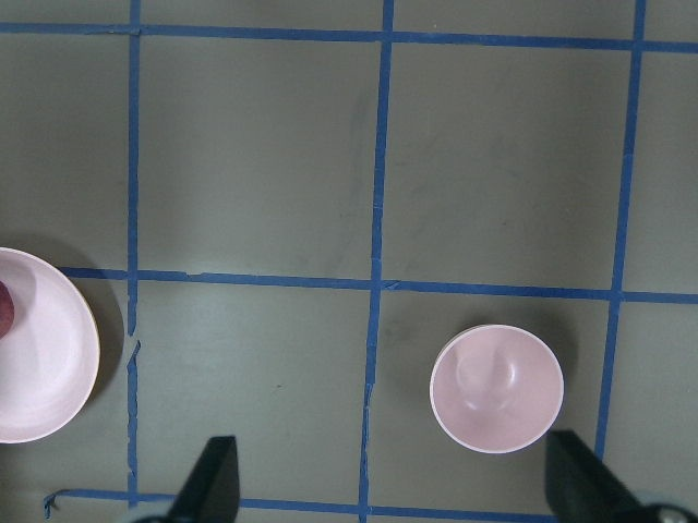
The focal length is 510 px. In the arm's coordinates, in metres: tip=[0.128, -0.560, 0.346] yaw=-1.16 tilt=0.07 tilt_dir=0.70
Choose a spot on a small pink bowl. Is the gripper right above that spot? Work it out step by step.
Small pink bowl: pixel (496, 386)
Spot straight below the gripper: (373, 307)
Error right in the image ≈ 0.122 m
Error up in the image ≈ -0.084 m
Image right, in the arm's axes = (cos(yaw), sin(yaw)) = (cos(-1.16), sin(-1.16)) = (0.399, -0.917)
Image up, in the arm's axes = (-sin(yaw), cos(yaw)) = (0.917, 0.399)
Move = error right × image right + error up × image up = 0.122 × (0.399, -0.917) + (-0.084) × (0.917, 0.399) = (-0.028, -0.145) m
Target = tip + move = (0.128, -0.560) + (-0.028, -0.145) = (0.100, -0.705) m
Distance to move = √((-0.028)² + (-0.145)²) = 0.148 m
Lined up (within 0.02 m)? 0.148 ≥ 0.02, so no
